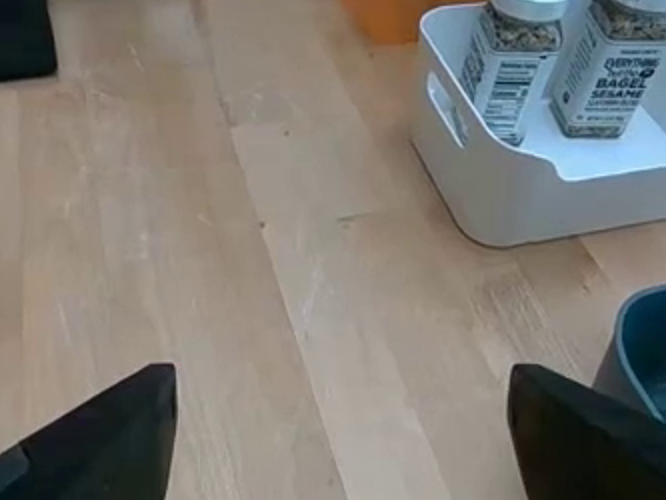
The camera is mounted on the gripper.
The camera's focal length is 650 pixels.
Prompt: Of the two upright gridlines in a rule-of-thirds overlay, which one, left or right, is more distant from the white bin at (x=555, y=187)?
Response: Left.

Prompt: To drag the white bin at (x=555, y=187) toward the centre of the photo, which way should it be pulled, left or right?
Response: Left.

